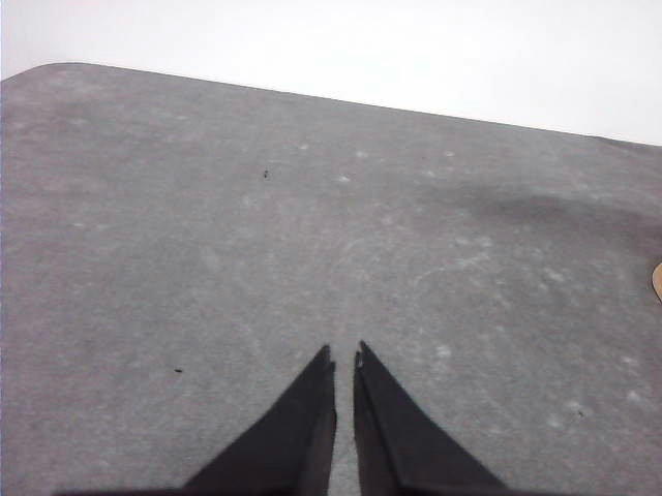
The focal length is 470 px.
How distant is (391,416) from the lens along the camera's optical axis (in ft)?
0.286

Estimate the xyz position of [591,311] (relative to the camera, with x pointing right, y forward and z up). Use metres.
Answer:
(0.181, 0.346, -0.047)

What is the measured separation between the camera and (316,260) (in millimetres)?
351

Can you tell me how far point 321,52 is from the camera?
66.6 cm

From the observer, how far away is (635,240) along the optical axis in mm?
451

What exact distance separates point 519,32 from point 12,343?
67.1 centimetres

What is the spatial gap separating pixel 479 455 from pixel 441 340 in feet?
0.257

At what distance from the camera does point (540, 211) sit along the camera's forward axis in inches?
18.79

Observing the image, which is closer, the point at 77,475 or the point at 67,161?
the point at 77,475

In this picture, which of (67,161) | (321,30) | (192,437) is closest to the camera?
(192,437)

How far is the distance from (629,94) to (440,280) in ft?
1.786

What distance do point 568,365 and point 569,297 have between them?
0.078 meters

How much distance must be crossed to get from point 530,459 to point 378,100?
1.874 ft

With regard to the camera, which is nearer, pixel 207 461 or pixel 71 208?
pixel 207 461

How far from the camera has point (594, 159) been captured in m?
0.636

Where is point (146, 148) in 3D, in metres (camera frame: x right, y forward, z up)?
(-0.197, 0.470, 0.099)

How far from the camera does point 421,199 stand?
0.461 metres

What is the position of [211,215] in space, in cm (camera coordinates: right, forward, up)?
(-10.9, 38.4, 2.6)

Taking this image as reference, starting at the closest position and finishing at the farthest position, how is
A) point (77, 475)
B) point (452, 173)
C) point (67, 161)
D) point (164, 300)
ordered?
1. point (77, 475)
2. point (164, 300)
3. point (67, 161)
4. point (452, 173)

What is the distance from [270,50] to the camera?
2.184ft

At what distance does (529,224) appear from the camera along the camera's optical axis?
0.449m

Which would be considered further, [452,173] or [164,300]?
[452,173]

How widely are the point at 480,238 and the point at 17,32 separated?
69.2cm
